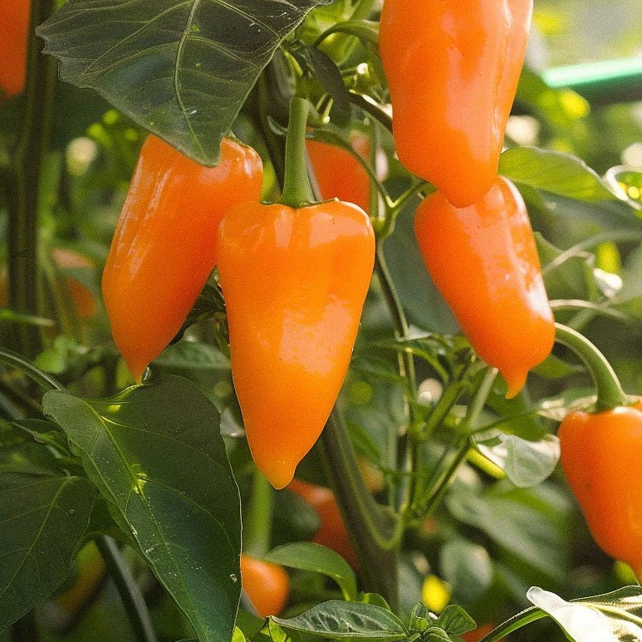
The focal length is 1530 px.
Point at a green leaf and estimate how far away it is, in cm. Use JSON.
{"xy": [179, 46], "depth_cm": 41.2}
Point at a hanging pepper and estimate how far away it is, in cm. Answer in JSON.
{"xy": [293, 309], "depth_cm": 42.9}
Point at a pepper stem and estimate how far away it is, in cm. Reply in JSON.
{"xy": [296, 158], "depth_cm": 45.8}
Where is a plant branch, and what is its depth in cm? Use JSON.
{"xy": [129, 595], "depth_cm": 51.9}
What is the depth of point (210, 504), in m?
0.425
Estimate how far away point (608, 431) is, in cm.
51.7
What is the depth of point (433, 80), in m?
0.435
